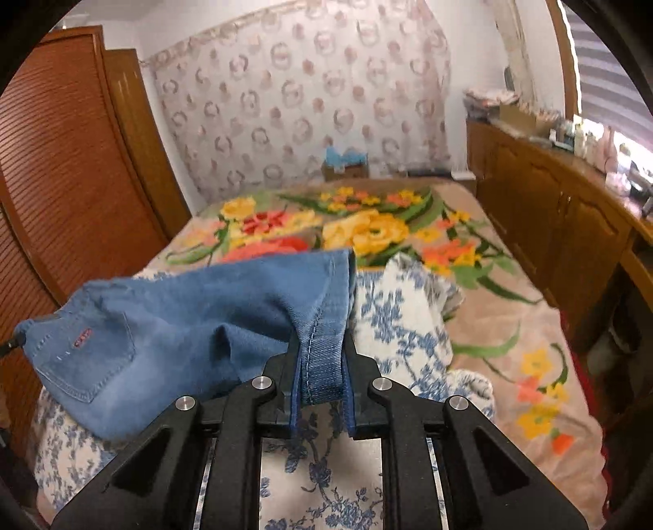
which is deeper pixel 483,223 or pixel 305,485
pixel 483,223
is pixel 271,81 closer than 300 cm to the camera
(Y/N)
Y.
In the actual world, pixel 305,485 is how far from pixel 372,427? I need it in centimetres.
14.8
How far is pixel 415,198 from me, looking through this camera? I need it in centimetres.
101.5
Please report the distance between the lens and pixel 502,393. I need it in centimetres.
34.3
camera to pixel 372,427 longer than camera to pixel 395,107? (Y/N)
N.
